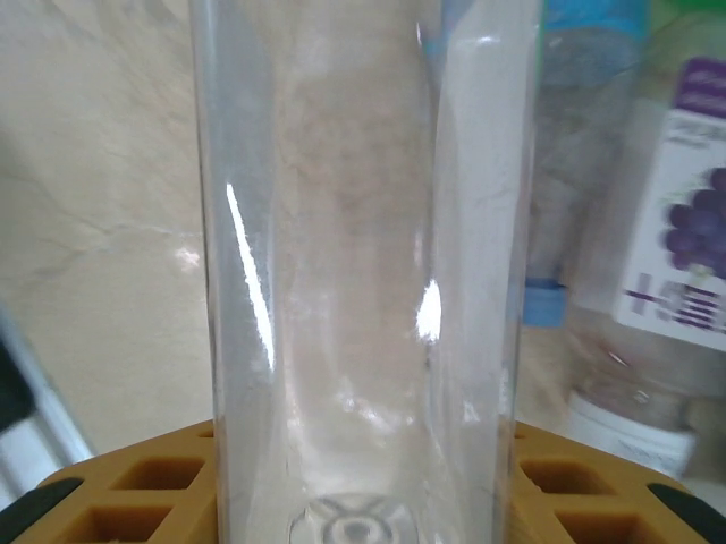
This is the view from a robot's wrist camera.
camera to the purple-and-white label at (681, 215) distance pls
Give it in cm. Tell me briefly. From where the picture was taken, the purple-and-white label at (681, 215) is about 14.9 cm away.
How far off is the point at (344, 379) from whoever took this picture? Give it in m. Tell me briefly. Measured from the camera, the point at (344, 379) is 0.103 m away.
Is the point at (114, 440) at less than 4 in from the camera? No.
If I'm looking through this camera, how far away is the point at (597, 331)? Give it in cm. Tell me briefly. The distance between the lens and the point at (597, 331) is 15.7 cm.
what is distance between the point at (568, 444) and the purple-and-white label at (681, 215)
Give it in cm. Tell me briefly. The point at (568, 444) and the purple-and-white label at (681, 215) sit about 11.5 cm from each other.
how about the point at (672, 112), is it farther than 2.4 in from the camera Yes.
